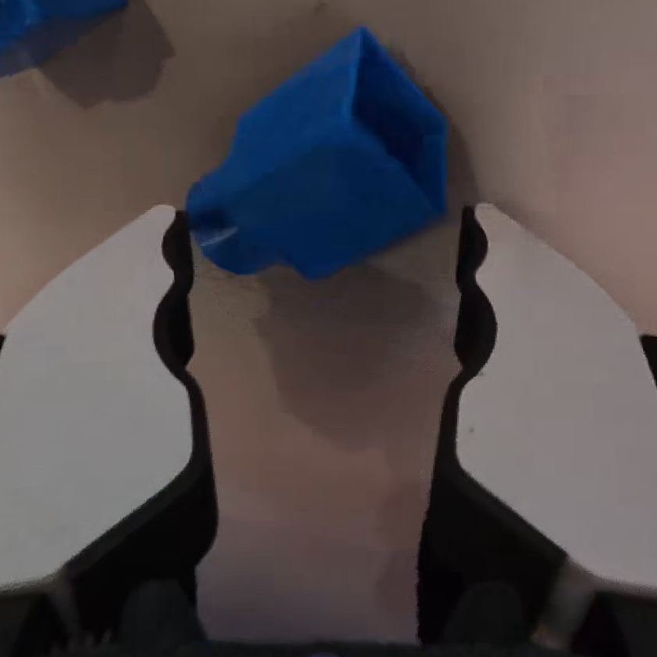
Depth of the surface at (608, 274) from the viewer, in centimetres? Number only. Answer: 16.2
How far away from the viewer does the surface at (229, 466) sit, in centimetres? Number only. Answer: 21.6
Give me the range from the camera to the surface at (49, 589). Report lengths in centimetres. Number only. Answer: 6.4
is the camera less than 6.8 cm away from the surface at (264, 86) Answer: no
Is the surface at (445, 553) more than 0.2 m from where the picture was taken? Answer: no
